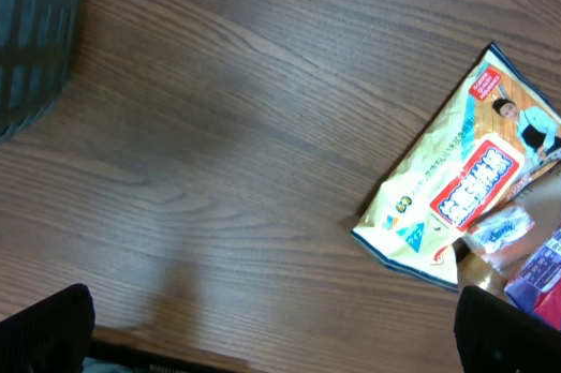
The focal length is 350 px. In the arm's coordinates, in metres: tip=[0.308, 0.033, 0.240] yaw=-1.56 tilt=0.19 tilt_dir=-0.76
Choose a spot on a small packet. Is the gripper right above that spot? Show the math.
Small packet: pixel (507, 224)
Where the gripper would land: (234, 133)
Offset right in the picture ~ 0.251 m
Offset up in the picture ~ -0.077 m
Picture right, in the arm's axes = (cos(yaw), sin(yaw)) = (cos(-1.56), sin(-1.56)) = (0.011, -1.000)
Picture up, in the arm's axes = (-sin(yaw), cos(yaw)) = (1.000, 0.011)
Move = offset right * picture right + offset up * picture up = 0.251 * (0.011, -1.000) + (-0.077) * (1.000, 0.011) = (-0.074, -0.252) m
New position = tip + move = (0.308, 0.033) + (-0.074, -0.252) = (0.234, -0.219) m
Distance to move = sqrt((-0.074)**2 + (-0.252)**2) = 0.263 m
Lined up (within 0.02 m)? 0.263 >= 0.02, so no
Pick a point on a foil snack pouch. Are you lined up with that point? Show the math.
Foil snack pouch: pixel (498, 137)
Where the gripper would land: (234, 133)
Offset right in the picture ~ 0.248 m
Offset up in the picture ~ 0.000 m
Picture right, in the arm's axes = (cos(yaw), sin(yaw)) = (cos(-1.56), sin(-1.56)) = (0.011, -1.000)
Picture up, in the arm's axes = (-sin(yaw), cos(yaw)) = (1.000, 0.011)
Move = offset right * picture right + offset up * picture up = 0.248 * (0.011, -1.000) + 0.000 * (1.000, 0.011) = (0.003, -0.248) m
New position = tip + move = (0.308, 0.033) + (0.003, -0.248) = (0.311, -0.215) m
Distance to move = sqrt(0.003**2 + (-0.248)**2) = 0.248 m
Lined up (within 0.02 m)? 0.248 >= 0.02, so no
